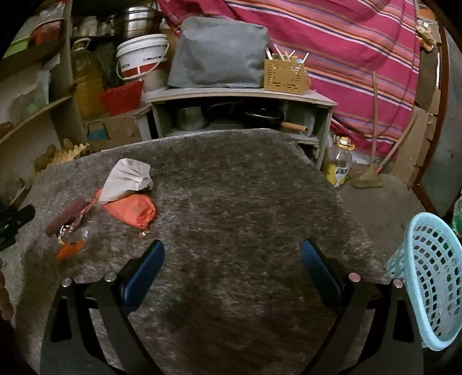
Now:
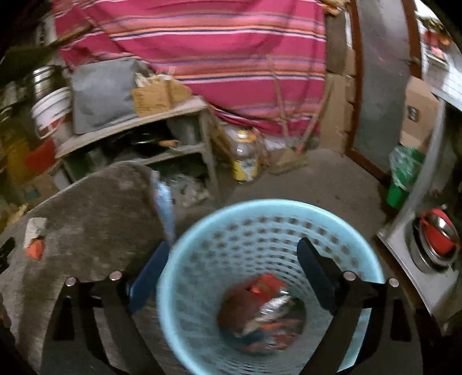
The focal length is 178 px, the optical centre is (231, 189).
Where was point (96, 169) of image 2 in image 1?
[188, 129]
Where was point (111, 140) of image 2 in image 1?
[215, 104]
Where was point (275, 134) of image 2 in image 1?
[360, 148]
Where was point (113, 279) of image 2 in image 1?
on the gripper
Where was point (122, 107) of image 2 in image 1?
[244, 73]
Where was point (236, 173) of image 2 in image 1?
[328, 176]
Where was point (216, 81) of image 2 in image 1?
[327, 81]
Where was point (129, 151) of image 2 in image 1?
[230, 121]
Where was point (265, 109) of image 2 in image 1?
[361, 122]
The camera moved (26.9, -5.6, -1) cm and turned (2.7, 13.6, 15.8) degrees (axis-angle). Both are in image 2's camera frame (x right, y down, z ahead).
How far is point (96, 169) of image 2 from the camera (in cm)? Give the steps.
Same point in image 1: (188, 129)
Lens distortion: too large to triangulate
Depth: about 74.5 cm
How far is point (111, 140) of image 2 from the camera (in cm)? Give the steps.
Same point in image 1: (215, 104)
Lens distortion: too large to triangulate
Depth: about 77.0 cm
